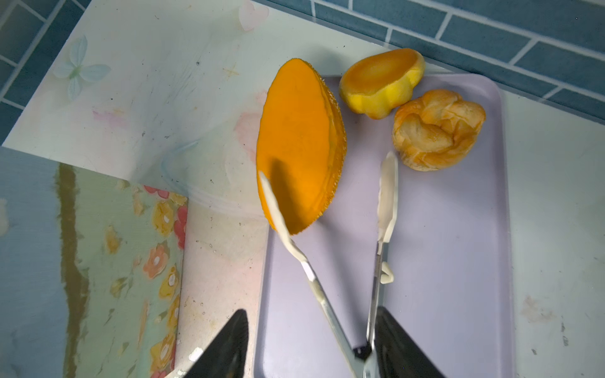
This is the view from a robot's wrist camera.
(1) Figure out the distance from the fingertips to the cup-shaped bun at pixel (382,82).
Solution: 22.2 cm
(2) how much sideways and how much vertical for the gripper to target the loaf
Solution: 1.1 cm left; 3.9 cm up
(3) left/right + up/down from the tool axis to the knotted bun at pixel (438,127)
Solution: 13.8 cm right; 4.9 cm up
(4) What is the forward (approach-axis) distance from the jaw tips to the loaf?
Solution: 16.3 cm
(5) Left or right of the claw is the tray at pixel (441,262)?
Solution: Right
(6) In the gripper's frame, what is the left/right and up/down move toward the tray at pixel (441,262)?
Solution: 15.5 cm right; 8.4 cm down
